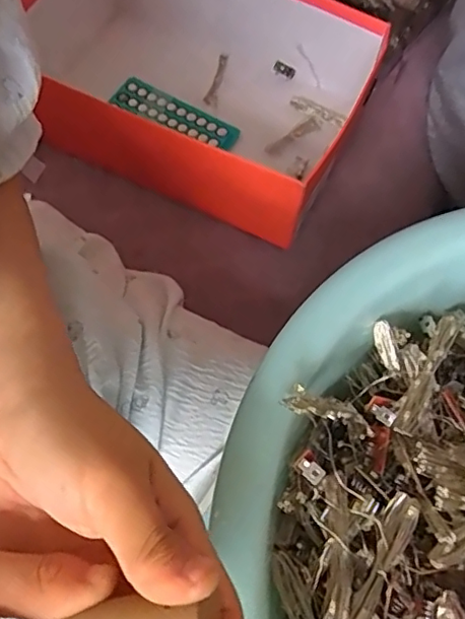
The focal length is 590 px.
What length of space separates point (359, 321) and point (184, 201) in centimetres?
27.6

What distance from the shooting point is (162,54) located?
62.8 centimetres

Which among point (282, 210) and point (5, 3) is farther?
point (282, 210)

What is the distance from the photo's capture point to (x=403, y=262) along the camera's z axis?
29.9cm

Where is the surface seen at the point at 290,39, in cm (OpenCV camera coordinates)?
(5.6, -26.0, 56.8)

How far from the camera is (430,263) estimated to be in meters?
0.305

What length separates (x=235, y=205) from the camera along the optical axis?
50.2cm

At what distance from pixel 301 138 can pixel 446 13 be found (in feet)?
0.701

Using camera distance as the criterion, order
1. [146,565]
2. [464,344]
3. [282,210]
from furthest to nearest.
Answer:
[282,210] > [464,344] > [146,565]

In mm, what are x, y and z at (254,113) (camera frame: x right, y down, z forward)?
(22, -195, 587)

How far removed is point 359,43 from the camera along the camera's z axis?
1.753ft

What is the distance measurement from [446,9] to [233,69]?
0.231 m

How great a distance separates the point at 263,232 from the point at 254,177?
7.4 cm

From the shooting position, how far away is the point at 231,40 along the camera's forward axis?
0.592 m

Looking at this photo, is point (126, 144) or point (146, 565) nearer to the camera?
point (146, 565)

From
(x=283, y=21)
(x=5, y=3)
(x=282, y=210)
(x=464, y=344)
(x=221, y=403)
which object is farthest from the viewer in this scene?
(x=283, y=21)

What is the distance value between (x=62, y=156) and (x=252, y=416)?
37.6cm

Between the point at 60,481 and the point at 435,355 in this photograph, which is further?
the point at 435,355

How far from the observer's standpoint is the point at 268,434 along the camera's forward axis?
0.250 meters

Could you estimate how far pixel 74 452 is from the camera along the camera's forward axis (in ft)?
0.609

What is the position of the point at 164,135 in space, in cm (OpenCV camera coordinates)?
(-5.3, -13.6, 46.1)

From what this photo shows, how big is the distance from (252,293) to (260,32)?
260 mm

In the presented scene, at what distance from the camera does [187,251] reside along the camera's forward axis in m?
0.534
